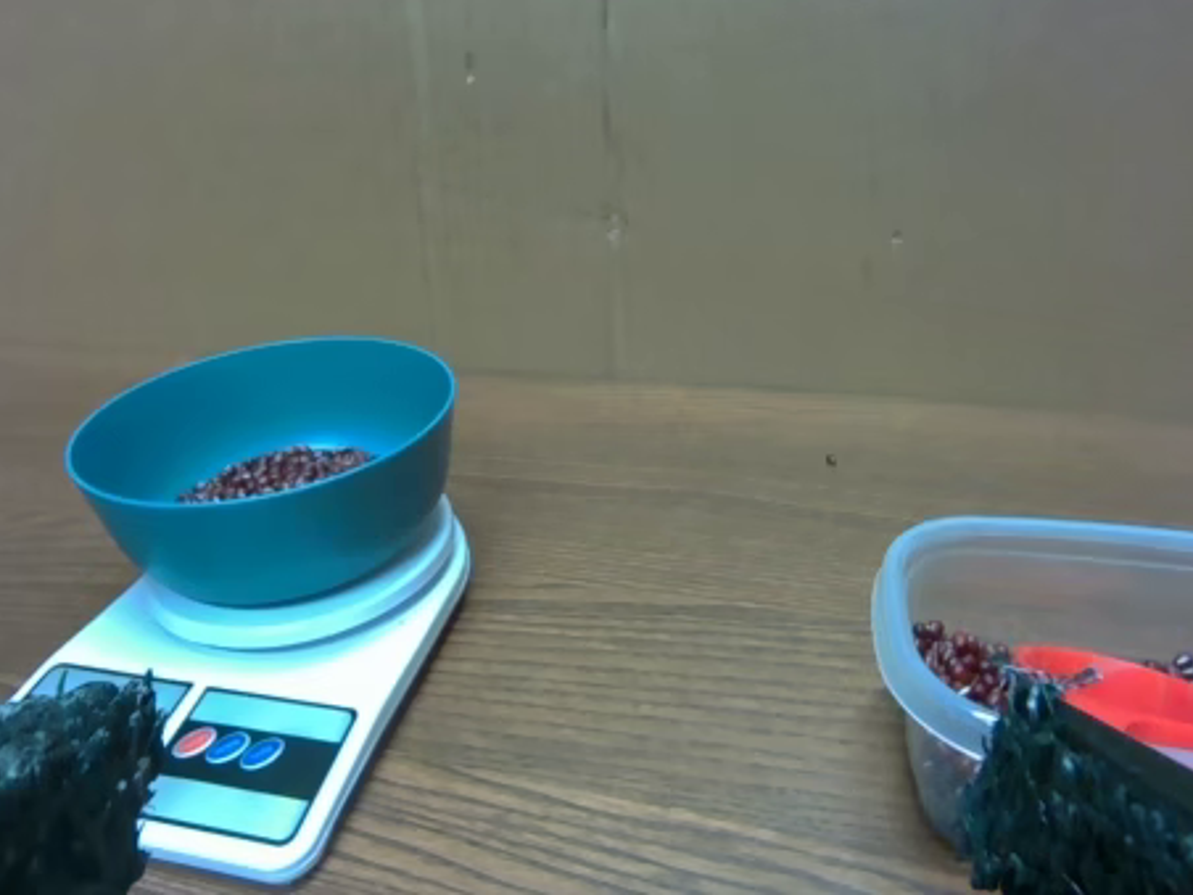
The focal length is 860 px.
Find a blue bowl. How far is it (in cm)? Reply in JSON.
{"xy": [318, 392], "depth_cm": 45.9}
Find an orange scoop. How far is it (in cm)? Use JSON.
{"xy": [1152, 706], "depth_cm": 25.6}
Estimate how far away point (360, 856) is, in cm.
29.1
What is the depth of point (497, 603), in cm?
41.2
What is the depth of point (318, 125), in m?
0.64
